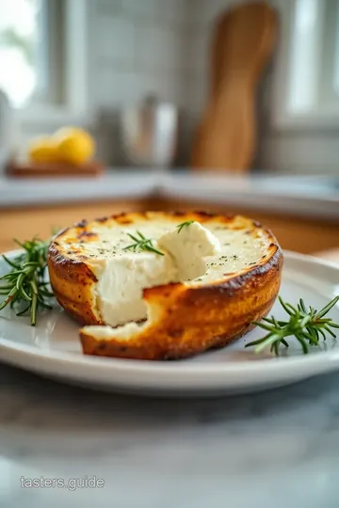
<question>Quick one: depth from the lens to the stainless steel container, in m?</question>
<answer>Depth: 2.04 metres.</answer>
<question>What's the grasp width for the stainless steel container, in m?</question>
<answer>Approximately 0.12 metres.</answer>
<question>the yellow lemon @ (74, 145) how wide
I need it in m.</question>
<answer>Around 0.07 metres, I'd say.</answer>
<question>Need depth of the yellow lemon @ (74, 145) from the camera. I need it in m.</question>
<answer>Maybe 1.70 metres.</answer>
